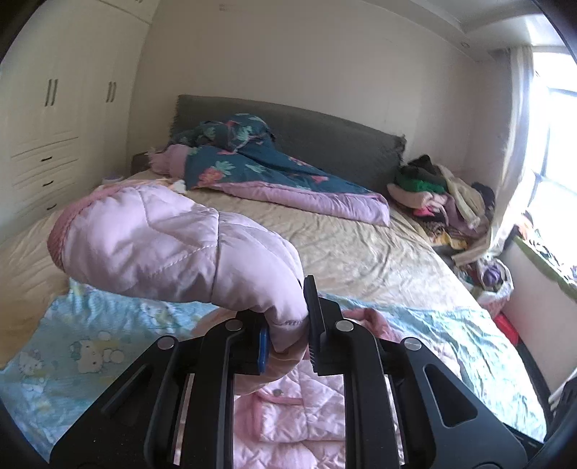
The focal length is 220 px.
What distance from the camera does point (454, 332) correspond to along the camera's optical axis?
48.6cm

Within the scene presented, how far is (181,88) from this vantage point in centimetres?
175.0

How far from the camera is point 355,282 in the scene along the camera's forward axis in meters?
0.676

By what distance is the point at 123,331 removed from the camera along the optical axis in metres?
0.322

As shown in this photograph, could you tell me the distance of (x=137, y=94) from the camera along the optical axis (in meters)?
1.729

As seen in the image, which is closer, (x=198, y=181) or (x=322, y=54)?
(x=198, y=181)

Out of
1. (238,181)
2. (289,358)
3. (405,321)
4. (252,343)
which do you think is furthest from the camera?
(238,181)

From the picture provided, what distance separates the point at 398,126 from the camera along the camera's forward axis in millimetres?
1911

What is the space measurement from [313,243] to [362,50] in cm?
211.9

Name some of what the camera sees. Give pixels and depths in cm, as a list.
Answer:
- pink quilted jacket [299,408]: 25.1 cm
- bed [361,245]: 93.5 cm

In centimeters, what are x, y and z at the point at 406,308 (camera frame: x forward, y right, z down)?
(58.0, 36.0, 23.9)

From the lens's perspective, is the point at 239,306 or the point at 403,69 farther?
the point at 403,69

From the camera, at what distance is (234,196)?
117.1 centimetres

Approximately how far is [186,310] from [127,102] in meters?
2.593

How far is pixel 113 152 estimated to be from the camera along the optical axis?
1.781 m

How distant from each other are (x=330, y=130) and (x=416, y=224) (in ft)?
3.538

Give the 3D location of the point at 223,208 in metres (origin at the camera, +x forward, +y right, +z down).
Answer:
(1.004, -0.300, -0.101)

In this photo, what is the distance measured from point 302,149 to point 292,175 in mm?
634
